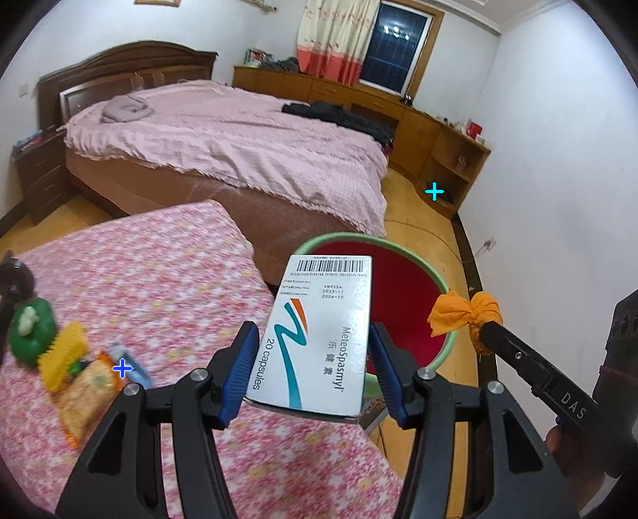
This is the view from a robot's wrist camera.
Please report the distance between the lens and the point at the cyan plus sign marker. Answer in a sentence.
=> Seen from the camera, the point at the cyan plus sign marker lies at a depth of 87.4 inches.
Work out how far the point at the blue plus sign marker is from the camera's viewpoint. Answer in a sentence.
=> In camera coordinates, the point at the blue plus sign marker has a depth of 6.5 inches.
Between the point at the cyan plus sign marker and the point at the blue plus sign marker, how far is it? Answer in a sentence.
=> In the real scene, the point at the blue plus sign marker and the point at the cyan plus sign marker are separated by 103.3 inches, point to point.
